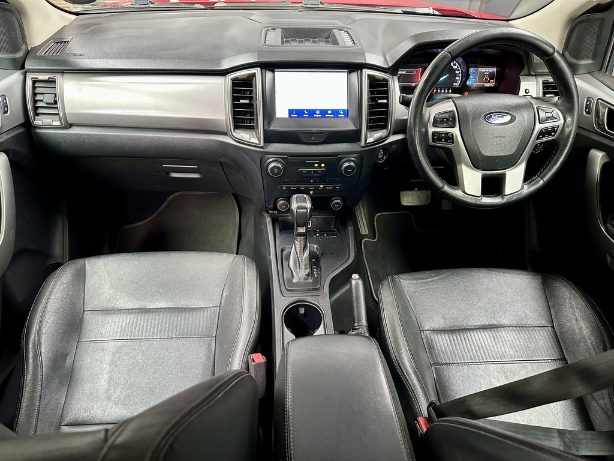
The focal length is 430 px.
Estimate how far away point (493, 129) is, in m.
0.90
